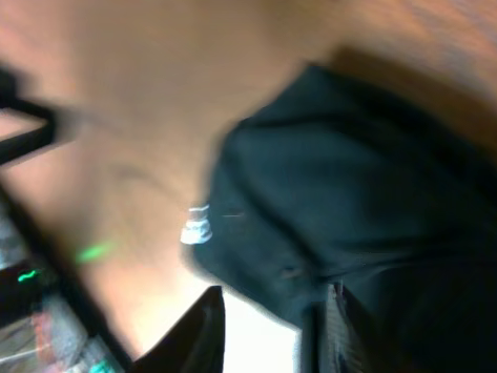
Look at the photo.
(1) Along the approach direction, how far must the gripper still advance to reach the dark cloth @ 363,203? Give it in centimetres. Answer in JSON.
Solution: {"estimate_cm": 6.9}
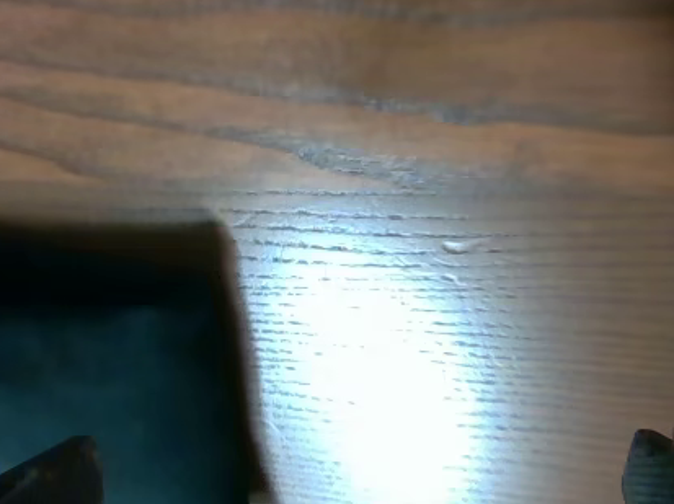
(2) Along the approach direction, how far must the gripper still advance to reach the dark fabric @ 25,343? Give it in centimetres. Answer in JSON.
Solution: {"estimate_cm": 8.6}
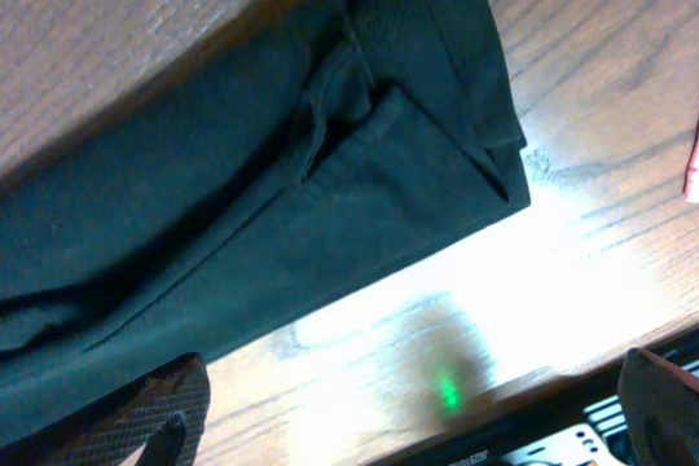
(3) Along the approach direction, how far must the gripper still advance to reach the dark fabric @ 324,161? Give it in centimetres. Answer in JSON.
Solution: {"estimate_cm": 9.3}
